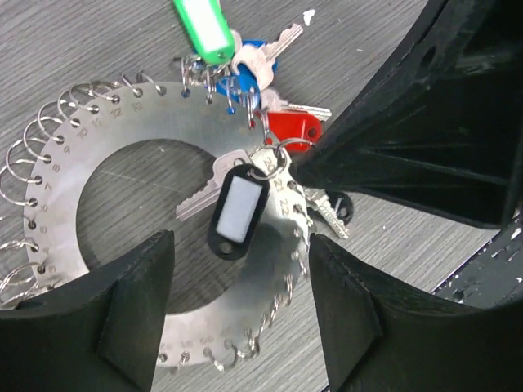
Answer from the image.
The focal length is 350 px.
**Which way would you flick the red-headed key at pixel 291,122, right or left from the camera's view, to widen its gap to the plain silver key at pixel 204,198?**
right

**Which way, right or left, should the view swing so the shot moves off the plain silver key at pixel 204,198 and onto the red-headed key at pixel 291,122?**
right

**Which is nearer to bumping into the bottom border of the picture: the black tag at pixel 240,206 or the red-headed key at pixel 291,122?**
the black tag

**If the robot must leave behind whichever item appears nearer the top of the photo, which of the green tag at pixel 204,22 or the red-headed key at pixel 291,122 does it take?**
the red-headed key

